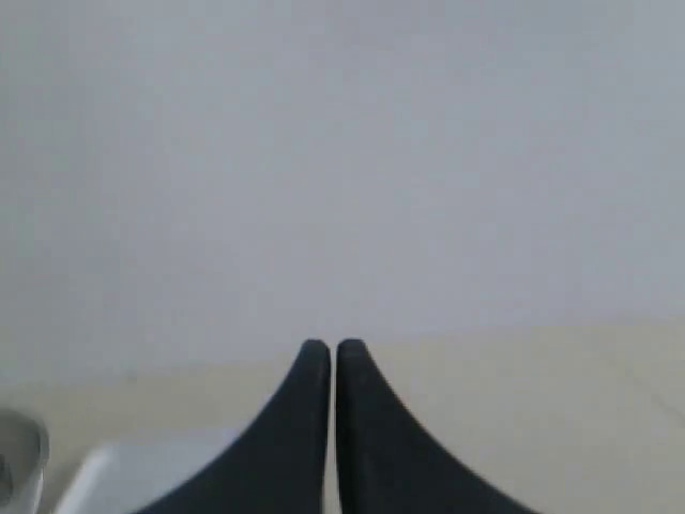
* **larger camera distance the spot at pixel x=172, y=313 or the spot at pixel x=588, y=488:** The spot at pixel x=172, y=313.
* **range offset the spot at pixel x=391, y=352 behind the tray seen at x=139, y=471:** 7.1 inches.
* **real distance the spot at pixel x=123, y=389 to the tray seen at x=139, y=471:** 6.8 inches.
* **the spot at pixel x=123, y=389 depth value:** 25.9 inches.
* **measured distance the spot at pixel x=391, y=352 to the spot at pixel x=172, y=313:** 11.3 inches.
